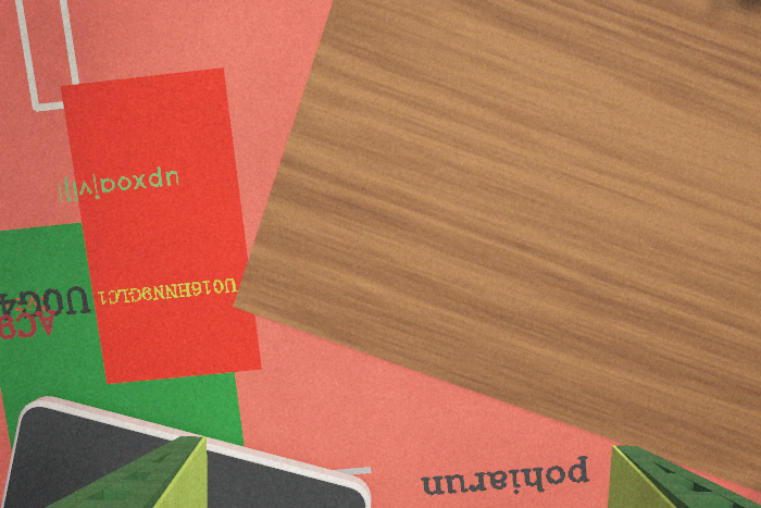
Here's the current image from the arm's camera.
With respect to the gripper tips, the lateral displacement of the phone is 11cm left.
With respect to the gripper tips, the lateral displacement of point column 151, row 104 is 9cm left.
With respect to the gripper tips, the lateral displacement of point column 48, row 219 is 14cm left.
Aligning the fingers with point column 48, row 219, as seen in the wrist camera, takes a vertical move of 4cm up.
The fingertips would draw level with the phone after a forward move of 12cm.
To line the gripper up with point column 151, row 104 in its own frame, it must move 9cm up.
